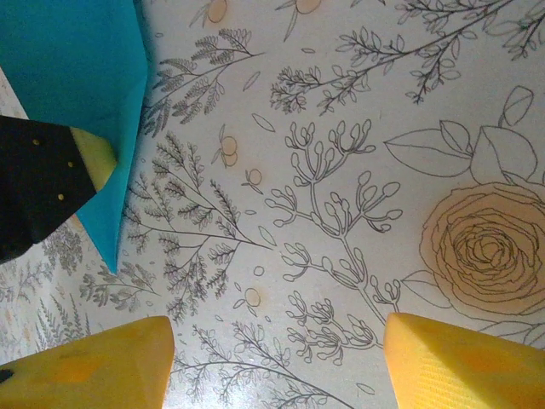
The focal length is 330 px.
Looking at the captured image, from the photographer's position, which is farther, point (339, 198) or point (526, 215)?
point (339, 198)

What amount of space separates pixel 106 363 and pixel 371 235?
0.086 metres

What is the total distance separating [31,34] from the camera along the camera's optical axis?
0.186m

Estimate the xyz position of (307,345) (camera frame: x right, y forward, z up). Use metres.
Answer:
(0.014, 0.137, -0.058)

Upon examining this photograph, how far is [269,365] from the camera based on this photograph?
0.494ft

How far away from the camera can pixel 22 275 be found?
0.343 metres

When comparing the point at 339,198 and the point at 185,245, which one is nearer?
the point at 339,198

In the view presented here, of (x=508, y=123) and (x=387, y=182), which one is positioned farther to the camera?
(x=387, y=182)

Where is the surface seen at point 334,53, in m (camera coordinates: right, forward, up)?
(0.021, 0.117, 0.053)

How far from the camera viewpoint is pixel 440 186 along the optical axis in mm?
101

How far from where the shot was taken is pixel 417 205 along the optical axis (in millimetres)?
106

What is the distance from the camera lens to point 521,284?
0.091 m

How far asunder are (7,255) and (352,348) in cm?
15.5

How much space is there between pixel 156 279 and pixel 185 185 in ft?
0.212

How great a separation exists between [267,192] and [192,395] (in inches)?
5.18

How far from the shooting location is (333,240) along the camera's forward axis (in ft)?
0.409

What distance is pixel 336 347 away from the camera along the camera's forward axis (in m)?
0.129

